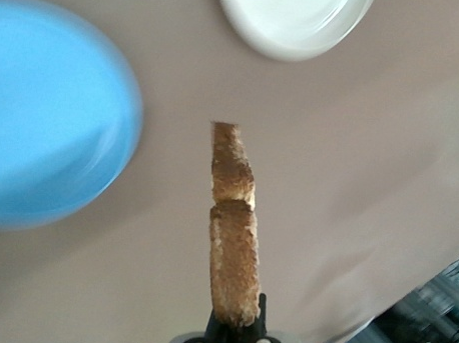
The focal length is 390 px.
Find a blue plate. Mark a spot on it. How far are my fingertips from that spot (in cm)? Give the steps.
Where the fingertips would meet: at (241, 315), depth ≈ 16.4 cm
Blue plate: at (26, 110), depth ≈ 34.5 cm
Forward = object depth - fingertip depth = 34.5 - 16.4 = 18.1 cm
Right of the fingertips ≈ -20.4 cm
Down from the fingertips ≈ -11.5 cm
Total distance = √(forward² + right² + down²) = √(18.1² + (-20.4)² + (-11.5)²) = 29.6 cm
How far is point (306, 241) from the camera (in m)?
0.623
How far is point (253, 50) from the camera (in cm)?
43.8
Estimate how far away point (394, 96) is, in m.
0.580
